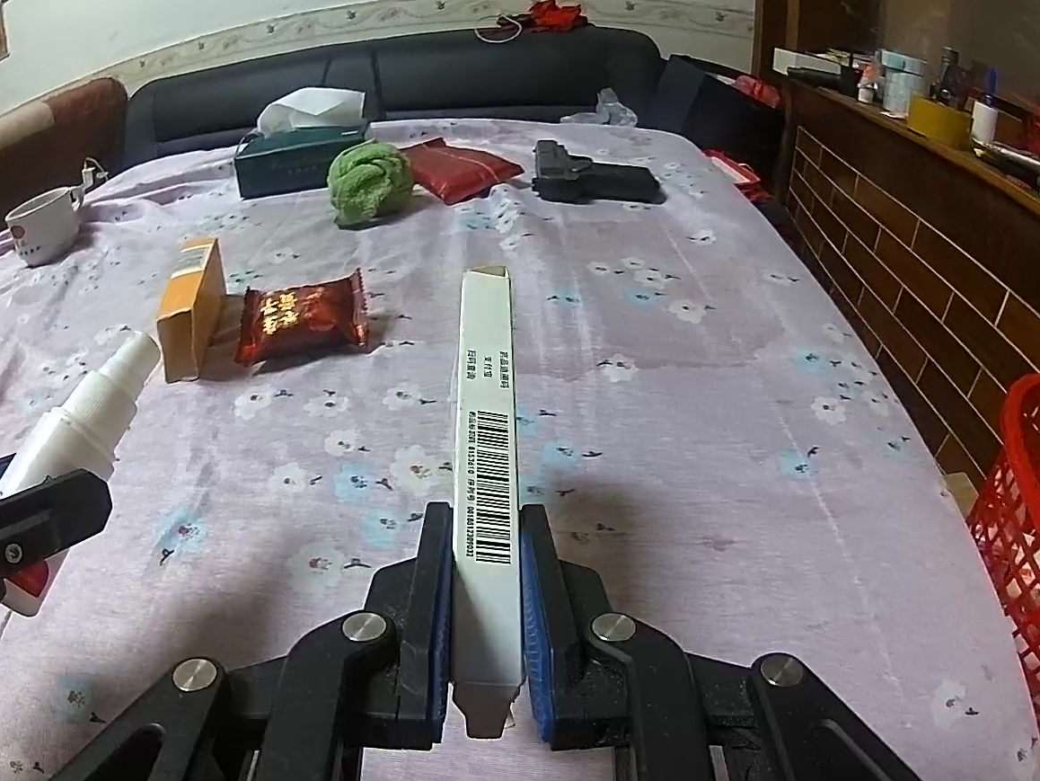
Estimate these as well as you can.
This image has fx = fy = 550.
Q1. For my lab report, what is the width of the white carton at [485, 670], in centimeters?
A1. 1.3cm

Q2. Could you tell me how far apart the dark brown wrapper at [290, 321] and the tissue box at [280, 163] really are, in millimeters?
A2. 320mm

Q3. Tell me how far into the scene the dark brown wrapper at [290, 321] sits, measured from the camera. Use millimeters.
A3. 283mm

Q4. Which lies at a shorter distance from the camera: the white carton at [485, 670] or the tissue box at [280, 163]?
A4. the white carton

